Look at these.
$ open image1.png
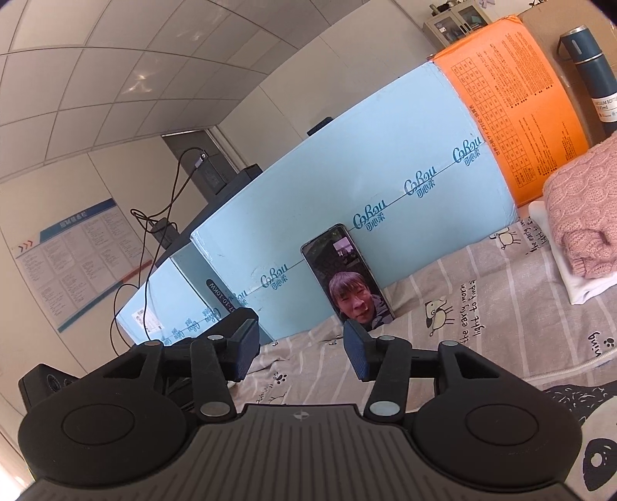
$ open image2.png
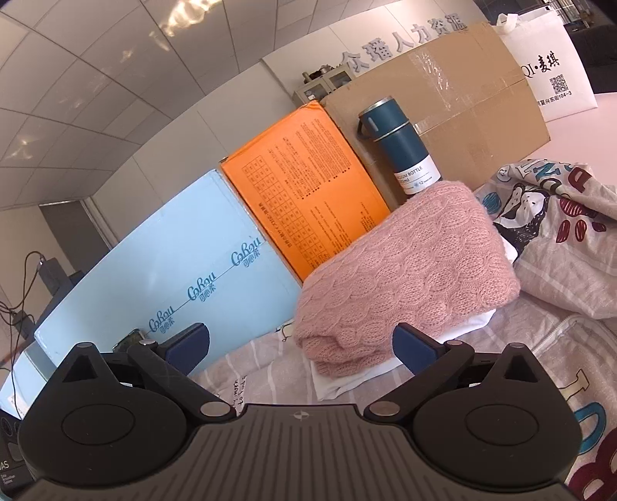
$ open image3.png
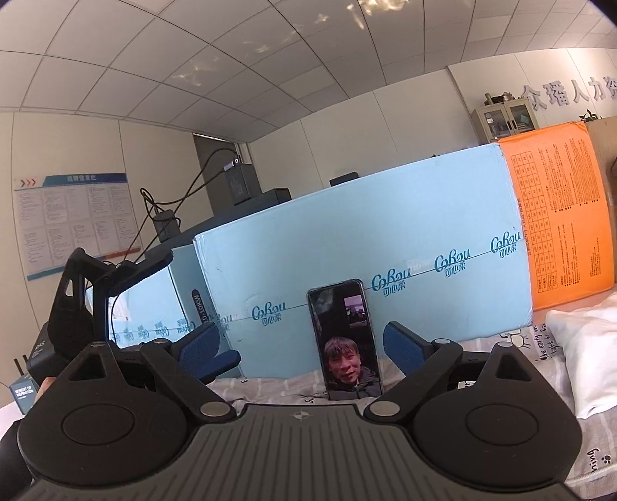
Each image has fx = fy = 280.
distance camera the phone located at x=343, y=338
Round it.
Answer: 36 centimeters
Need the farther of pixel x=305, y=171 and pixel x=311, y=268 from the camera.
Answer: pixel x=305, y=171
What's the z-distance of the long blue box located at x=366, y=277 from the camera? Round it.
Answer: 37 centimeters
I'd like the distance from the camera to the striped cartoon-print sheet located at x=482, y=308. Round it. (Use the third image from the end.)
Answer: 26 centimeters
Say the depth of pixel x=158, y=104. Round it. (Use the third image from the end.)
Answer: 259 centimeters
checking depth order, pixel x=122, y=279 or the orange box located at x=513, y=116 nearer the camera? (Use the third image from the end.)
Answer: the orange box located at x=513, y=116
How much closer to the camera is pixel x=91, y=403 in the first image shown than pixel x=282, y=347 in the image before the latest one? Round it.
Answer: 35 centimeters
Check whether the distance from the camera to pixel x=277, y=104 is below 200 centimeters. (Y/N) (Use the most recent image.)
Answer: N
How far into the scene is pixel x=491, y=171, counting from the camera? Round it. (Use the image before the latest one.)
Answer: 44 centimeters
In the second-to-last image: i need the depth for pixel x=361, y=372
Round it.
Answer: 25 centimeters
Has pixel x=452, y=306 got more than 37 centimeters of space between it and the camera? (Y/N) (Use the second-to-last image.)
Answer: N
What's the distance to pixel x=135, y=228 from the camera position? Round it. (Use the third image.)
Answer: 241 centimeters
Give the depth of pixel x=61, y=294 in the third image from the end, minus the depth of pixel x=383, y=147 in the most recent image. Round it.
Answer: -204 centimeters
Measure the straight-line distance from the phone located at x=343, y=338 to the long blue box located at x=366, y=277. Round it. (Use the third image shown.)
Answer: 9 centimeters
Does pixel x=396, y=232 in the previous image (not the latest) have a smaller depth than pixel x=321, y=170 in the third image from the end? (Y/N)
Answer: Y
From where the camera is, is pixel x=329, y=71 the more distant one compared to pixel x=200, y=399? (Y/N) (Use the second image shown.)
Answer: Y
